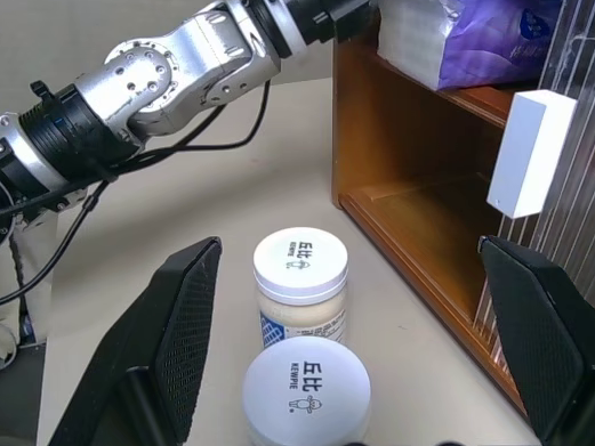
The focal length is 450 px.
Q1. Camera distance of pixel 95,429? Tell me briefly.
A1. 6cm from the camera.

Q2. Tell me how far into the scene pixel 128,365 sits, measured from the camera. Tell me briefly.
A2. It's about 7cm away.

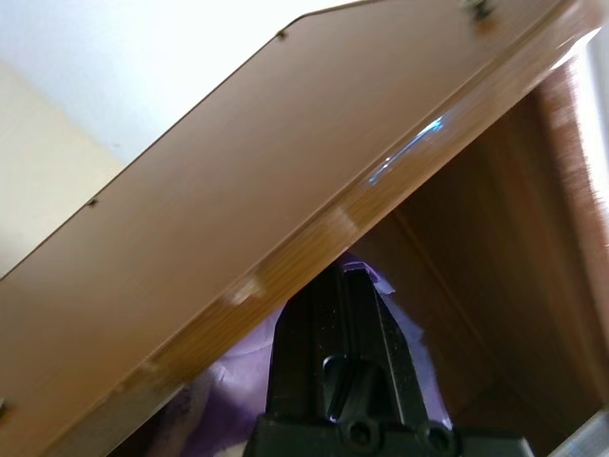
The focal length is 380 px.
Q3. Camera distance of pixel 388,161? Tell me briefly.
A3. 6cm from the camera.

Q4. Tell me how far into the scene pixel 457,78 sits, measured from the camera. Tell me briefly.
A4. It's about 7cm away.

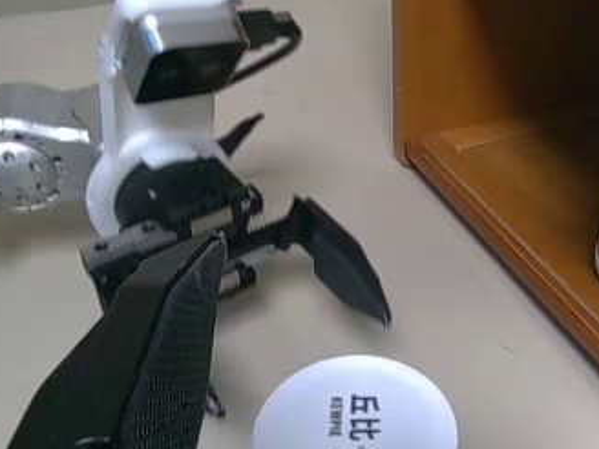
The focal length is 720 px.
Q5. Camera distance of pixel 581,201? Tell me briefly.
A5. 37cm from the camera.

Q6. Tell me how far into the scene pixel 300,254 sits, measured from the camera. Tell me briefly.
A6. It's about 39cm away.

